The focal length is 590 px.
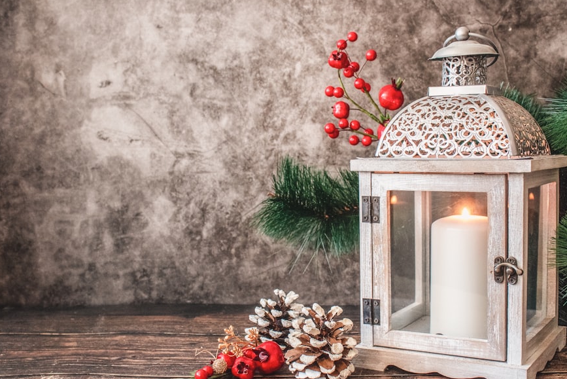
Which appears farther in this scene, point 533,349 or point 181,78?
point 181,78

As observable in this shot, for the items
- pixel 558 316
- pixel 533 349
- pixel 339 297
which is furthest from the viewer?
pixel 339 297

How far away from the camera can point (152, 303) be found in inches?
66.9

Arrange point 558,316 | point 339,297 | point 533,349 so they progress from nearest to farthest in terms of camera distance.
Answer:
point 533,349 → point 558,316 → point 339,297

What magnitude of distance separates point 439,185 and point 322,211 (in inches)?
16.8

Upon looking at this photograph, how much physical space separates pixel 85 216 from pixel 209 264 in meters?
0.39

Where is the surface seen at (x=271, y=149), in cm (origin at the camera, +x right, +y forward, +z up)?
(-3, 163, 11)

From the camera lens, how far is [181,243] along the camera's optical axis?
1682mm

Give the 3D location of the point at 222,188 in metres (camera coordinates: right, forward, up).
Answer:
(-0.17, 1.66, 0.00)

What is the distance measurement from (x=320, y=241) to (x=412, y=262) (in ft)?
1.21

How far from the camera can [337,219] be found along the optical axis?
4.46 ft

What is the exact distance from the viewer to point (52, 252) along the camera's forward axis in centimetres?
171

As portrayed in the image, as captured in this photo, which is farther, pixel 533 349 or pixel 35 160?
pixel 35 160

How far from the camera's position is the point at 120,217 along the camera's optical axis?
1.70 metres

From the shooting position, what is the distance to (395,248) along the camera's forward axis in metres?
1.03

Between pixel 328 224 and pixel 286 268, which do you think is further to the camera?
pixel 286 268

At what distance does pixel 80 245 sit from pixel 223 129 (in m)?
0.54

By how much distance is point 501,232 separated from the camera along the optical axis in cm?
95

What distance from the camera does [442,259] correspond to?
3.29 feet

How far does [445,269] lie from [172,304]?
3.03ft

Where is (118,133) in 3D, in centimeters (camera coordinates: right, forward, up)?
(-47, 168, 16)

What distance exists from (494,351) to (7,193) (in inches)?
54.7

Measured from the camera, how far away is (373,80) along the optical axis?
1573 mm
